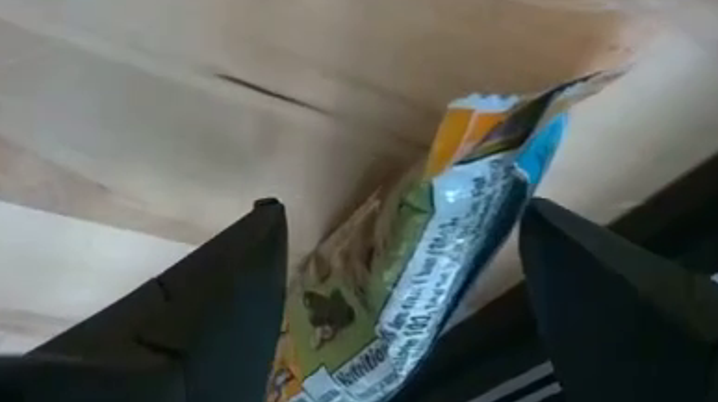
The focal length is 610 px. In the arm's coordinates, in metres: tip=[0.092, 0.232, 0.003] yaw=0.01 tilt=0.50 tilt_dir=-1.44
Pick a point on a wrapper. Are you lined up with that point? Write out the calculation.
Wrapper: pixel (420, 269)
Spot straight below the gripper: (418, 230)
Gap right in the picture ≈ -0.002 m
Gap up in the picture ≈ 0.008 m (as if seen from straight overhead; perspective puts the point's pixel below the landing spot)
Picture right, in the arm's axes = (cos(yaw), sin(yaw)) = (cos(0.01), sin(0.01)) = (1.000, 0.010)
Picture up, in the arm's axes = (-sin(yaw), cos(yaw)) = (-0.010, 1.000)
Move = gap right · picture right + gap up · picture up = -0.002 · (1.000, 0.010) + 0.008 · (-0.010, 1.000) = (-0.002, 0.008) m
Goal = tip + move = (0.092, 0.232) + (-0.002, 0.008) = (0.090, 0.240) m
Distance to move = √((-0.002)² + 0.008²) = 0.008 m
Lined up (within 0.02 m)? 0.008 < 0.02, so yes
